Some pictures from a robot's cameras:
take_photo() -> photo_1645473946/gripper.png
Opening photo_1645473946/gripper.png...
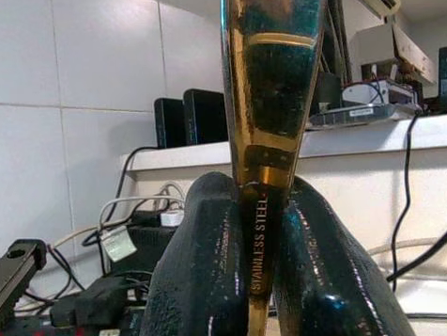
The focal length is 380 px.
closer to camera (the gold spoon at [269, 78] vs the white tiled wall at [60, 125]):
the gold spoon
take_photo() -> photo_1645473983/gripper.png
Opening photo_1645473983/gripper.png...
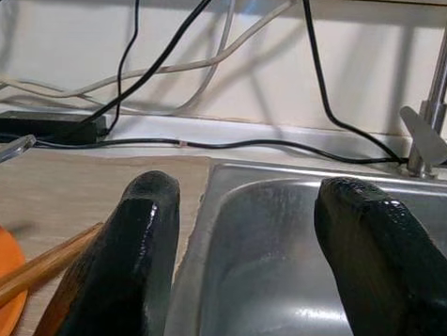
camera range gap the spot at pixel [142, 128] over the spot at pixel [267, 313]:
10 cm
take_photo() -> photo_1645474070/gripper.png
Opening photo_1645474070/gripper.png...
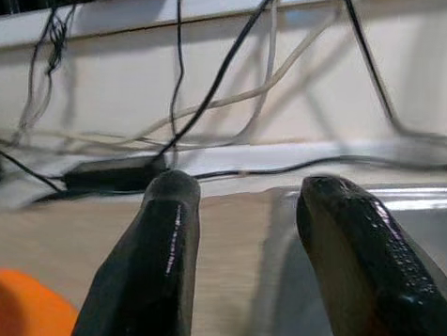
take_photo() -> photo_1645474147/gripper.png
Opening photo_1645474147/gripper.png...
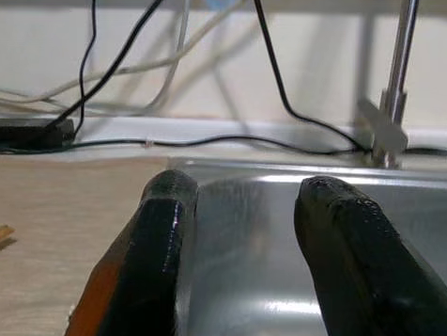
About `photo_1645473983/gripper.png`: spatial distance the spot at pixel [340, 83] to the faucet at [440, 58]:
12 cm
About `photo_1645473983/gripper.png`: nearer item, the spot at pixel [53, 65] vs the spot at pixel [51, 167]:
the spot at pixel [51, 167]
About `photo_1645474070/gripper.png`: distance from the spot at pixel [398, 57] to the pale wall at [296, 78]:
12 cm
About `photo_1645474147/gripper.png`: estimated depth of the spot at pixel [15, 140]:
46 cm
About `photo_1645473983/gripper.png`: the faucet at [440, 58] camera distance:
42 cm
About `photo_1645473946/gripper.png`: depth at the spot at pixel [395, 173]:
49 cm
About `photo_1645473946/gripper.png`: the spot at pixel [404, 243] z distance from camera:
46 cm
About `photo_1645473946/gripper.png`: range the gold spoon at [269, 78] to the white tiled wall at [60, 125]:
72 cm
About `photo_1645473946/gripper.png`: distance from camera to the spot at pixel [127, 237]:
62 cm
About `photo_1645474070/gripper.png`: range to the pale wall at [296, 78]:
46 cm
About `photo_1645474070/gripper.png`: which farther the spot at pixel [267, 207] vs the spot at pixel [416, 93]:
the spot at pixel [416, 93]
